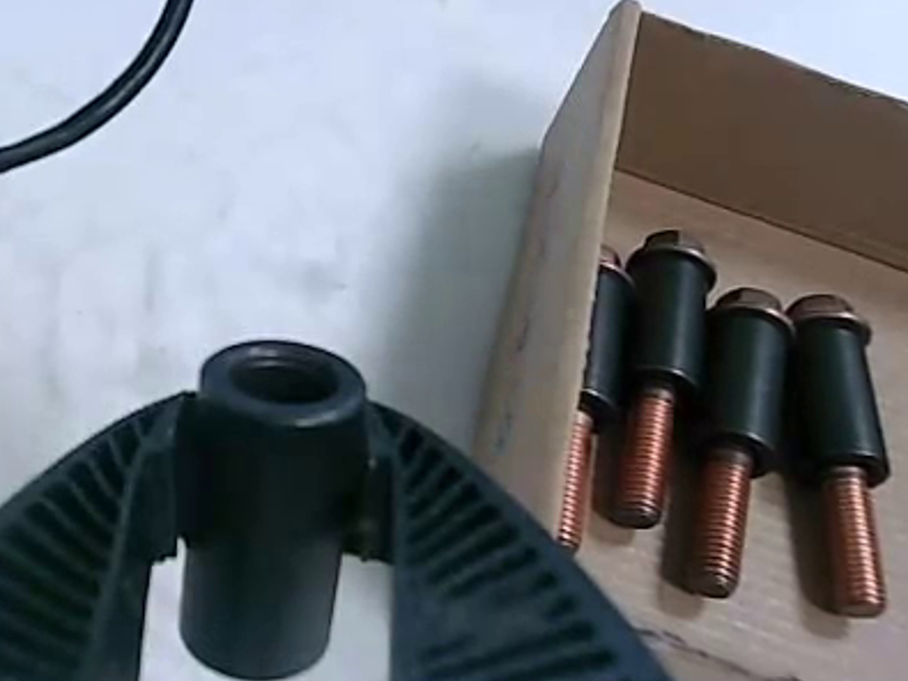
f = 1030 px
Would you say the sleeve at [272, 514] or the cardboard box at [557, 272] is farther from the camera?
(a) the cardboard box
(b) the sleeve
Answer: a
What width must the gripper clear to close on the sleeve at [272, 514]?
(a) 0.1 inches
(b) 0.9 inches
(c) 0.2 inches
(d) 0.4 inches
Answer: b
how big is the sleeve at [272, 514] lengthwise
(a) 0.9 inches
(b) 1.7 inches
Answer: b
